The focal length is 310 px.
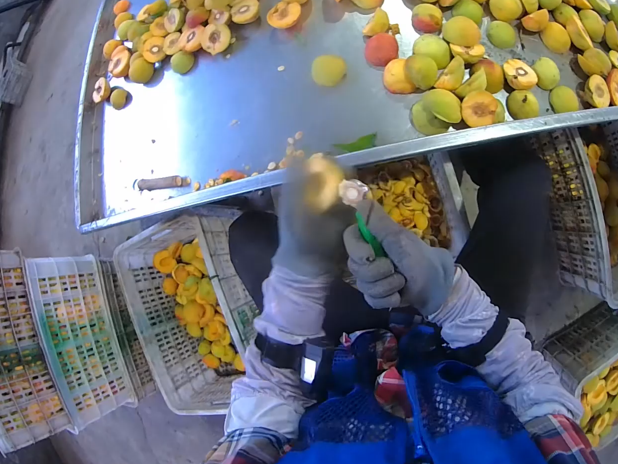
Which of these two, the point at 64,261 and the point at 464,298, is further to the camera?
the point at 64,261

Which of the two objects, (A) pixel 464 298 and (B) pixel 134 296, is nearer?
(A) pixel 464 298

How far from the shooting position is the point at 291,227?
0.345m

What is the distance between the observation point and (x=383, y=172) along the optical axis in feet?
2.159

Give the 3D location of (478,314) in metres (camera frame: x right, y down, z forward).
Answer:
(0.184, 0.094, 0.289)

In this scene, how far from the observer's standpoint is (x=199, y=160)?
1.756ft

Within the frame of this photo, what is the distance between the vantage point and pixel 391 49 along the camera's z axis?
418mm

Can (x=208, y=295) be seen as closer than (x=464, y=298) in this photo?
No

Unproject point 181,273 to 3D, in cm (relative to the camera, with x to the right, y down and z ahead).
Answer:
(-38.0, 12.9, 85.6)

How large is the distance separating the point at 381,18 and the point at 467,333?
0.477m

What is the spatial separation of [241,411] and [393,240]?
0.250 metres

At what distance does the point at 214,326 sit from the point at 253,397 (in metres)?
0.657

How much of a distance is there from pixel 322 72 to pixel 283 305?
1.179 feet

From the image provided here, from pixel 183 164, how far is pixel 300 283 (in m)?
0.367

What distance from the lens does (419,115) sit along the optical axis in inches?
15.70

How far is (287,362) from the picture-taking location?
1.101 feet

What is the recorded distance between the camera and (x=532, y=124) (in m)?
0.328

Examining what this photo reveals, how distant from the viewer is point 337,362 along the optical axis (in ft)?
1.474

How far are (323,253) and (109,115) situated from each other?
27.94 inches

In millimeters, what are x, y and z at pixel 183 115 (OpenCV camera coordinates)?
(-256, -231, 547)

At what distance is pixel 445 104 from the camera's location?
0.362 metres
